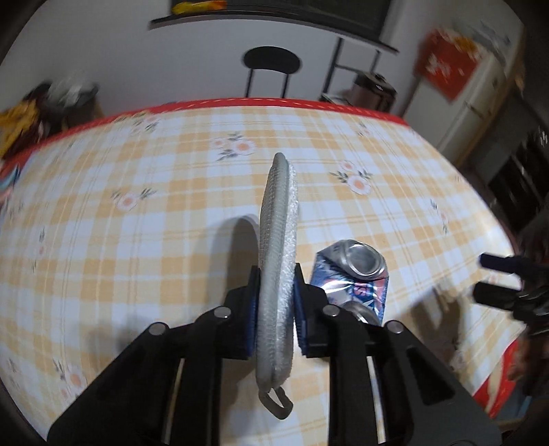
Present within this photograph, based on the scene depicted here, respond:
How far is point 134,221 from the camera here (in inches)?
7.96

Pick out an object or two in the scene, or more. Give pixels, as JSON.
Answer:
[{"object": "white fridge", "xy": [480, 99]}, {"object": "red paper decoration", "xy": [446, 68]}]

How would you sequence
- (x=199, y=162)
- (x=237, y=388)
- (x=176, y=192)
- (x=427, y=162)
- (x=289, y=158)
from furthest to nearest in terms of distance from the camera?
1. (x=427, y=162)
2. (x=289, y=158)
3. (x=199, y=162)
4. (x=176, y=192)
5. (x=237, y=388)

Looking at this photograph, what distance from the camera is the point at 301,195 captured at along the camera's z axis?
25.6 centimetres

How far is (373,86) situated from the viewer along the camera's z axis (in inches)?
35.48

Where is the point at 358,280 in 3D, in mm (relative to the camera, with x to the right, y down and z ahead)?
(84, 61, 193)

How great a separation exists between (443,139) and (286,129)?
1525mm

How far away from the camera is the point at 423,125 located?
4.090 ft

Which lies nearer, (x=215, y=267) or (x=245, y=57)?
(x=215, y=267)

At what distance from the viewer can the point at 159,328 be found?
64 mm

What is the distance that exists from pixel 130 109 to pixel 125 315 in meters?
1.190

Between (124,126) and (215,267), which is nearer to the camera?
(215,267)

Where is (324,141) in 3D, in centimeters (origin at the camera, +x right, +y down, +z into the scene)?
(8.2, -13.1, 33.0)

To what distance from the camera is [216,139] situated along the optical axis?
0.296m

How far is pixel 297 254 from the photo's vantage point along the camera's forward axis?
212mm

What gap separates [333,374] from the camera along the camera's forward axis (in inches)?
1.99

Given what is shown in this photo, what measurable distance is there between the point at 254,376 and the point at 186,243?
0.142 metres

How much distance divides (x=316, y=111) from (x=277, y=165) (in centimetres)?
34.0
